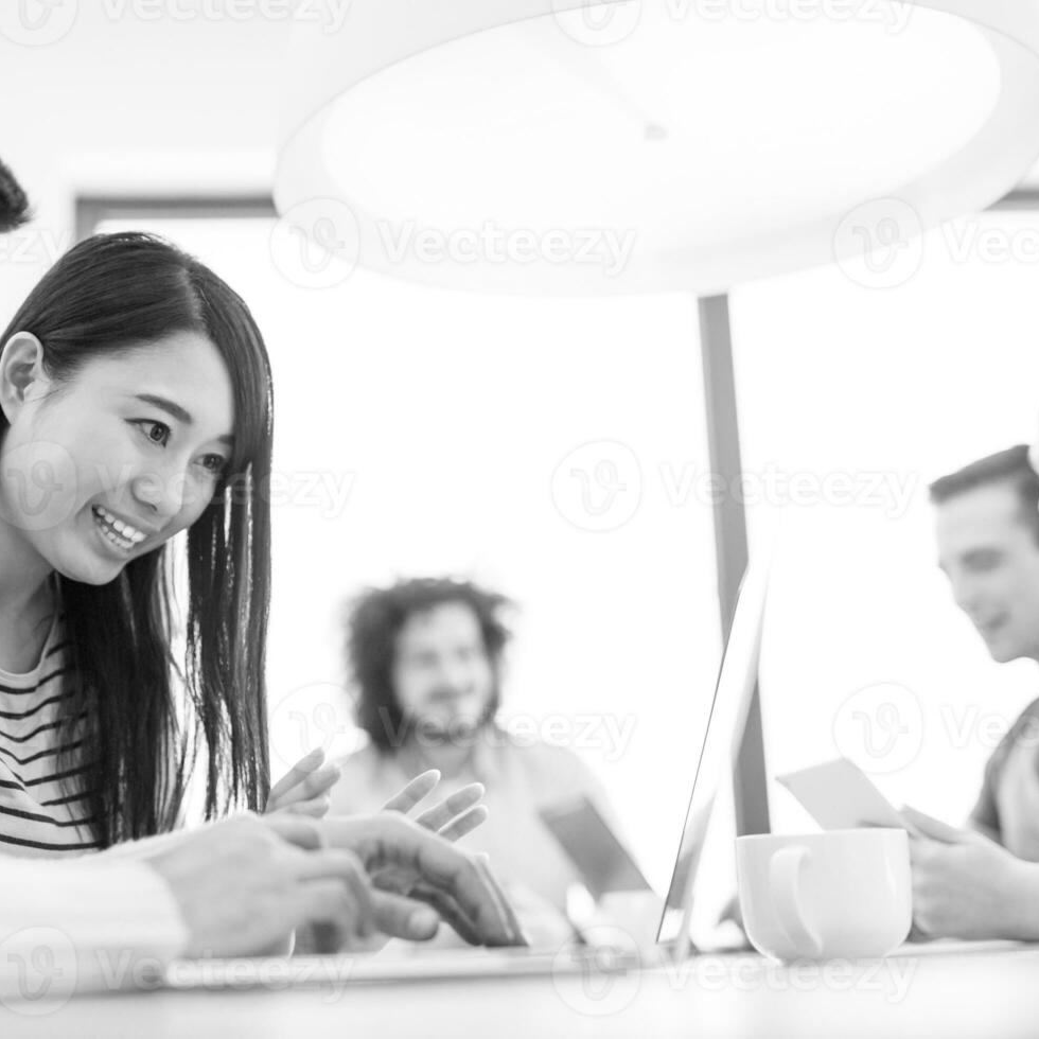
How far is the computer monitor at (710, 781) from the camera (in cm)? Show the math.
Edges: (766, 561), (667, 956)
Physical size ≈ 24.1 cm
Size in pixels = √((766 - 667)² + (956 - 561)²) = 407 px
Focal length ≈ 1320 px
Distance from the camera = focal length × physical size / size in pixels = 1320 × 24.1 / 407 = 78.2 cm
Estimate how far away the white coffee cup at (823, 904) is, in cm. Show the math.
Edges: (737, 895), (912, 895)
Physical size ≈ 9.6 cm
Size in pixels = 912 - 737 = 175 px
Distance from the camera = focal length × physical size / size in pixels = 1320 × 9.6 / 175 = 72.4 cm
